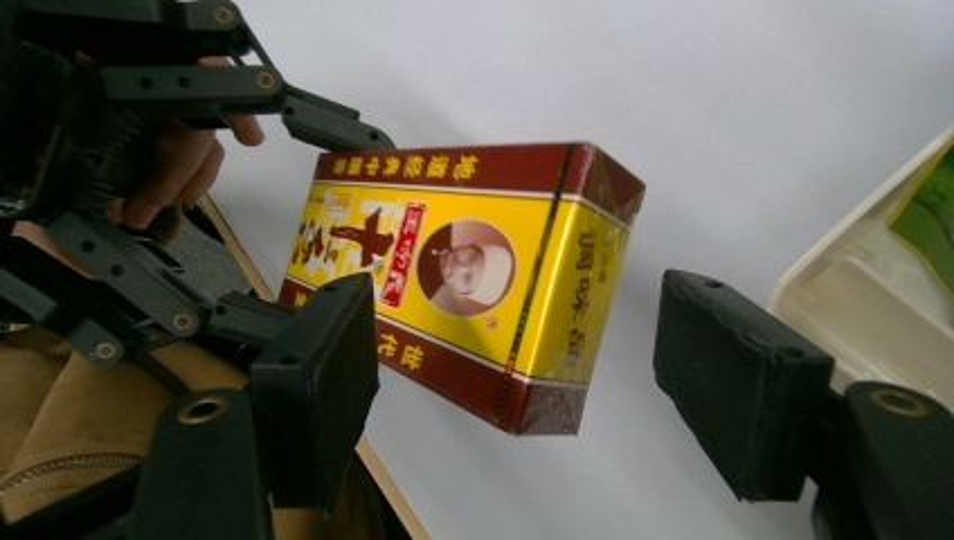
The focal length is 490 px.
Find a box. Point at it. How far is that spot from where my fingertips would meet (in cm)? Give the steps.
Where the fingertips would meet: at (514, 298), depth ≈ 11.2 cm
Box: at (484, 230), depth ≈ 11.0 cm
Forward = object depth - fingertip depth = 11.0 - 11.2 = -0.2 cm
Right of the fingertips ≈ -0.7 cm
Down from the fingertips ≈ -1.5 cm
Straight-line distance = √(forward² + right² + down²) = √((-0.2)² + (-0.7)² + (-1.5)²) = 1.7 cm
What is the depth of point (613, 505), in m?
0.21
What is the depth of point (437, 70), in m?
0.30
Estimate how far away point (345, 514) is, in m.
0.29
